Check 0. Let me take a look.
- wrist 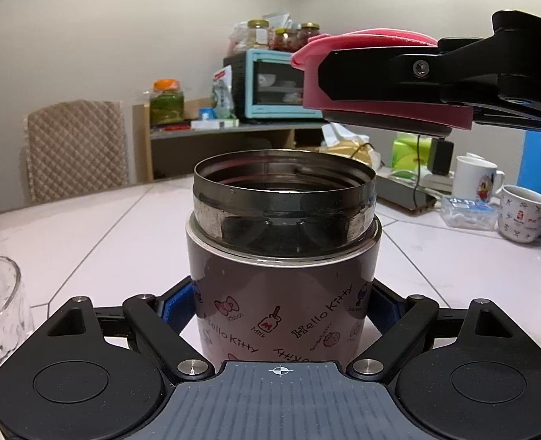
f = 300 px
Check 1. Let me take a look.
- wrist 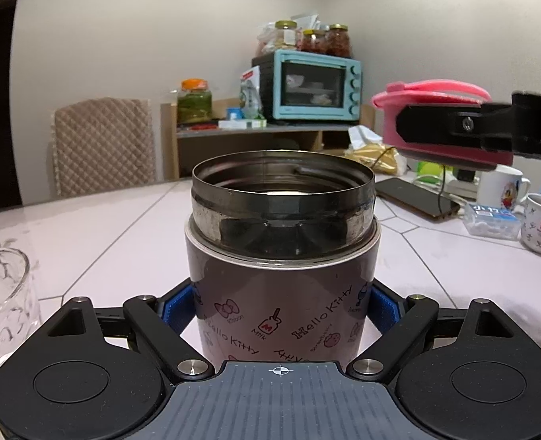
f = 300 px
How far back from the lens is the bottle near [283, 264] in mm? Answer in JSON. {"answer_mm": 87}
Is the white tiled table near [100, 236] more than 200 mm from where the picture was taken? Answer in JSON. {"answer": true}
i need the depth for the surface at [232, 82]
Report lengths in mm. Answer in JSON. {"answer_mm": 1222}
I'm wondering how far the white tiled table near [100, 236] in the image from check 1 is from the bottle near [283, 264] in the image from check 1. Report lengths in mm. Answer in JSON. {"answer_mm": 329}
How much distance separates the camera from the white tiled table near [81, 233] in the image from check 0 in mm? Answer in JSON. {"answer_mm": 336}
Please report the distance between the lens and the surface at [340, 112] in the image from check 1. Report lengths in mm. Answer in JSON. {"answer_mm": 1213}
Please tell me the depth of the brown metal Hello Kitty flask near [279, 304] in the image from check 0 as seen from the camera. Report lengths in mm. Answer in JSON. {"answer_mm": 92}
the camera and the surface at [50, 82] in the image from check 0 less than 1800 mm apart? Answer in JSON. {"answer": true}
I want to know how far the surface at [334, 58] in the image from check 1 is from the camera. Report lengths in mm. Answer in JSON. {"answer_mm": 1093}
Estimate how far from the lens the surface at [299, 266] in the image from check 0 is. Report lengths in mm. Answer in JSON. {"answer_mm": 87}
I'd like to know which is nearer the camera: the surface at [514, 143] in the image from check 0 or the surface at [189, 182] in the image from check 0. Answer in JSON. {"answer": "surface at [189, 182] in the image from check 0"}
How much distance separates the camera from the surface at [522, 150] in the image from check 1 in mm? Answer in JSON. {"answer_mm": 61}
